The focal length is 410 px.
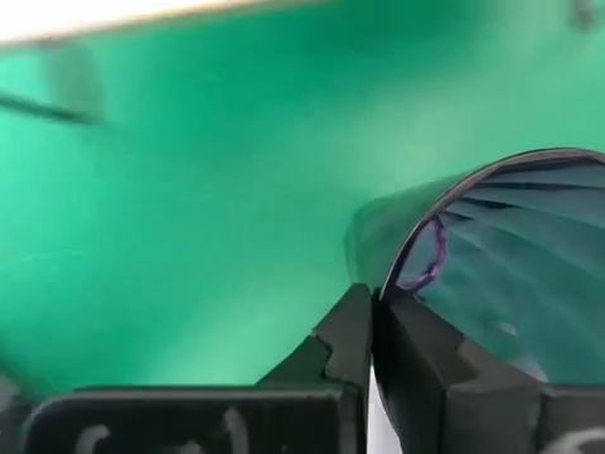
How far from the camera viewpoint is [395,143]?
1.015 ft

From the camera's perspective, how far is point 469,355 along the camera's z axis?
6.6 centimetres

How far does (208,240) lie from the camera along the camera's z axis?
315mm

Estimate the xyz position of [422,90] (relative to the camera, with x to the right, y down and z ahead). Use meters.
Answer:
(0.092, -0.105, 0.305)

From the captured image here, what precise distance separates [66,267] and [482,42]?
357 mm

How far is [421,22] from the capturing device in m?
0.30

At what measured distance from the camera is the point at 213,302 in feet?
1.05

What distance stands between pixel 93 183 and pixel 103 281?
73mm

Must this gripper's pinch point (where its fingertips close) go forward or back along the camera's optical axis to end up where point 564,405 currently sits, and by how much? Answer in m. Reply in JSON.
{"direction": "back", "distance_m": 0.075}

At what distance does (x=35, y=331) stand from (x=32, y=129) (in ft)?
0.49

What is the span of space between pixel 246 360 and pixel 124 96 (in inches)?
8.53

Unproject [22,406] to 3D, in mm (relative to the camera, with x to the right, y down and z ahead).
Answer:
(-212, 137, 326)

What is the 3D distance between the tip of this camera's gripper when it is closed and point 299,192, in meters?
0.21

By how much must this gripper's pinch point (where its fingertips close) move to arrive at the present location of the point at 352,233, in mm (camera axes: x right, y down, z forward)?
(20, -15, 207)

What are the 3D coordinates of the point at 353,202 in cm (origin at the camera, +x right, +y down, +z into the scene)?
(4.0, -1.9, 31.4)

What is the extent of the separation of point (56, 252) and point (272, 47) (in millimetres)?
220

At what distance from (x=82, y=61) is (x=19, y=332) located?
0.20 m

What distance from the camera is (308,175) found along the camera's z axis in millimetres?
311

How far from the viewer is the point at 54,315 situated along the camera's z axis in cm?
32.0

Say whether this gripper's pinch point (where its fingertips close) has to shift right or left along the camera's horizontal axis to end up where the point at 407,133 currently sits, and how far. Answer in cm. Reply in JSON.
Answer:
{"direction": "right", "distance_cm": 6.2}

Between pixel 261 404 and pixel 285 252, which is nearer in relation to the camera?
pixel 261 404

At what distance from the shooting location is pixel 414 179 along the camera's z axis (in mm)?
312

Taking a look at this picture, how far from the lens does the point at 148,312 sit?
1.052ft

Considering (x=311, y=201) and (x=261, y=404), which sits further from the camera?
(x=311, y=201)

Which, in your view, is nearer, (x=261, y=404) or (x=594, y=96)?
(x=261, y=404)
